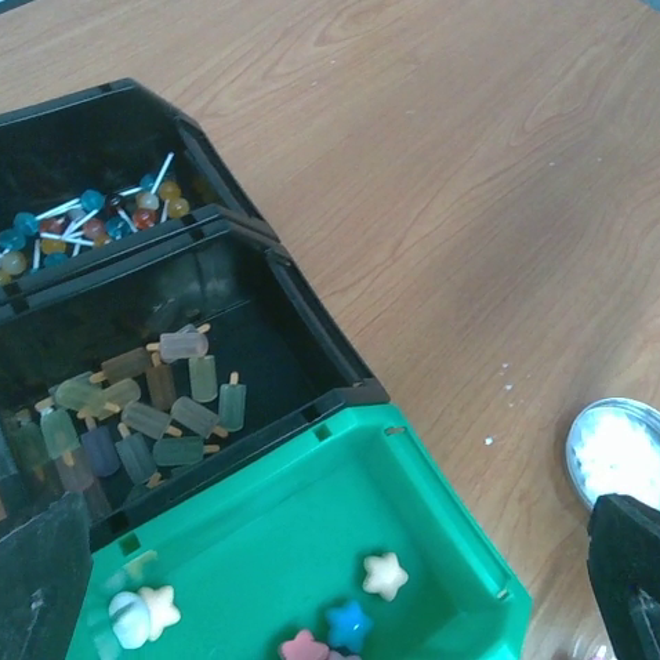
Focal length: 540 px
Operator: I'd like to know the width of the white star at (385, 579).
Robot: 0.8 in
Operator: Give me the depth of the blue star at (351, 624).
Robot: 10.3 in
